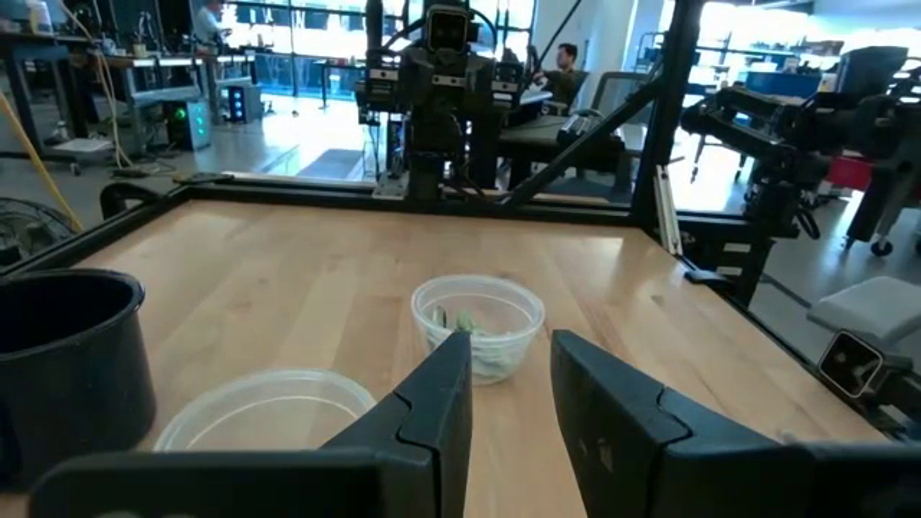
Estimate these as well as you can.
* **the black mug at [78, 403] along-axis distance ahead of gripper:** 4.3 inches
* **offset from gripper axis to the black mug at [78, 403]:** left by 8.6 inches, down by 3.9 inches
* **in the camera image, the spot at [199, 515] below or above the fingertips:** below
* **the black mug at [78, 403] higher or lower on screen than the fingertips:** lower
